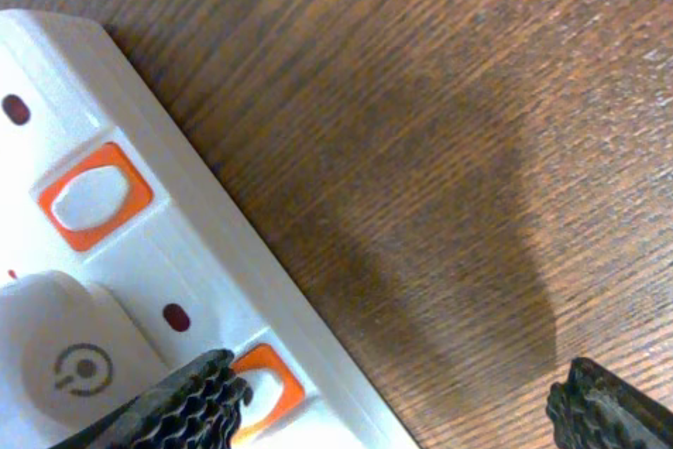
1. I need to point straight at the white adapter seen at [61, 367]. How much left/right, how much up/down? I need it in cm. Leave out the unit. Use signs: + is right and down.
(-5.7, -1.5)
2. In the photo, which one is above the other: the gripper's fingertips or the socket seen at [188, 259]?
the socket seen at [188, 259]
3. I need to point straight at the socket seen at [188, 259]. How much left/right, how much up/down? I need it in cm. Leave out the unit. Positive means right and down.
(-4.6, -2.1)
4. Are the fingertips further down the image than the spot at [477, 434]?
no
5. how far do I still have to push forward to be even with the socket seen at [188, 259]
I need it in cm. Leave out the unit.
1.2
